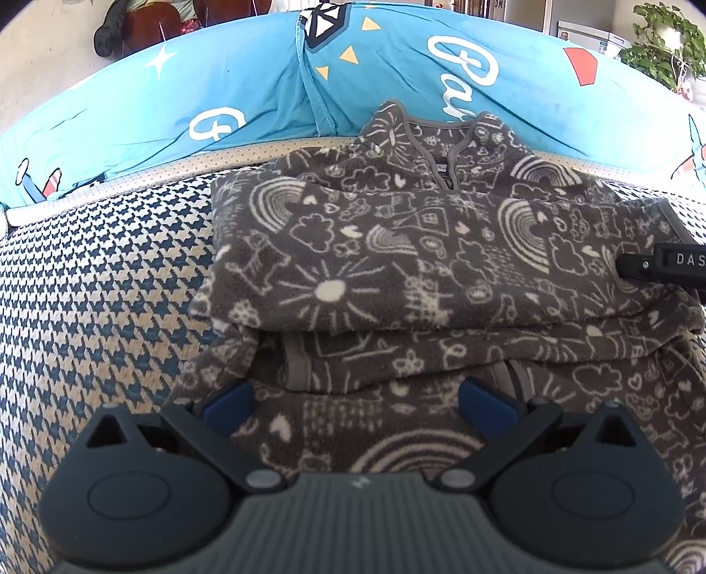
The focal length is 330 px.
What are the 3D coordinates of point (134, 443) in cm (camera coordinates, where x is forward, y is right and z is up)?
(6.4, -5.7, -3.5)

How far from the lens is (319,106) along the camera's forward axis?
31.3 cm

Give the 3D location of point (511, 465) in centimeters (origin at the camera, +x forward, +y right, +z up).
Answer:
(6.5, 3.6, -3.8)

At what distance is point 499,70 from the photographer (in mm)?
286

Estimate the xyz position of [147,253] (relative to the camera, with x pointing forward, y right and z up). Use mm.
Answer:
(246, -189, 45)

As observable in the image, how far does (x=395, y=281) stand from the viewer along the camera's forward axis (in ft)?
0.562

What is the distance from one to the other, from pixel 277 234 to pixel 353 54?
0.252 metres

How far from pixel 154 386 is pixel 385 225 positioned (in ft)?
0.609

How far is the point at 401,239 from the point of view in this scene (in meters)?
0.194

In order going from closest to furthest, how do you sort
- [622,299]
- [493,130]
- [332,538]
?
[332,538] < [622,299] < [493,130]

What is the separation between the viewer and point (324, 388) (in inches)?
6.22

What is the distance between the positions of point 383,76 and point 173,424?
1.207 ft

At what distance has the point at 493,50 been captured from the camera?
27.3cm

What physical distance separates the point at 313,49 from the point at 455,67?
15.8 cm

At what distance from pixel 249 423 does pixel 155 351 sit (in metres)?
0.101

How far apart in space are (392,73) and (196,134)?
0.241 metres

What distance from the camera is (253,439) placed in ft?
0.446

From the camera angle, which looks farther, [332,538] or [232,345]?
[232,345]

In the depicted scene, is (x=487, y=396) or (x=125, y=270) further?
(x=125, y=270)

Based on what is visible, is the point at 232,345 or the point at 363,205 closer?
the point at 232,345

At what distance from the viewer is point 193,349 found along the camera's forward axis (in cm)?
18.9

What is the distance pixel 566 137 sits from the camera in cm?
32.3

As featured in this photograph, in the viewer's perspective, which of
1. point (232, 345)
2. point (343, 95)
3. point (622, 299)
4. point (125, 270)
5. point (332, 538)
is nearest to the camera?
point (332, 538)
